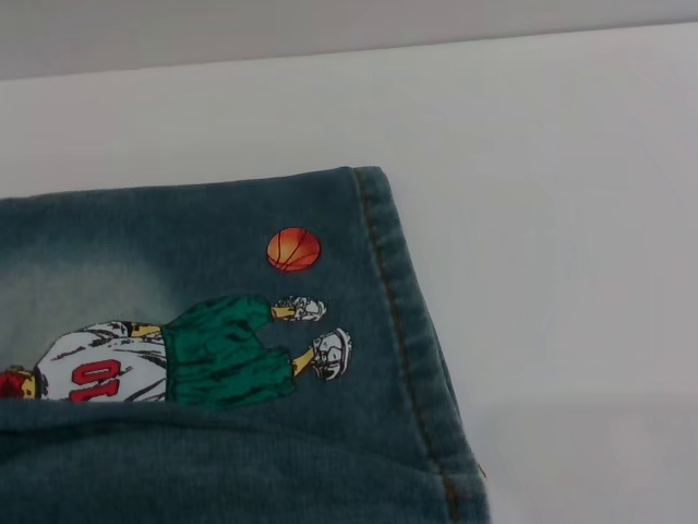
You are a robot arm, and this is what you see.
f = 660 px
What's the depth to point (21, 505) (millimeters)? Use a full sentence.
Point (21, 505) is at a depth of 232 mm.
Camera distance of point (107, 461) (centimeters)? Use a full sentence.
In camera coordinates, point (107, 461) has a depth of 24.2 cm.
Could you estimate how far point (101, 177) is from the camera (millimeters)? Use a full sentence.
Measured from the camera, point (101, 177) is 369 mm away.
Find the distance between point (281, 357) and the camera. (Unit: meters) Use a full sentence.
The estimated depth of point (281, 357) from the camera is 0.284 m.
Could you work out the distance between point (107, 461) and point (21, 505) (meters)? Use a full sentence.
The distance separating point (107, 461) and point (21, 505) is roughly 0.031 m.
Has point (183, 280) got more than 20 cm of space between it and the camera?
yes
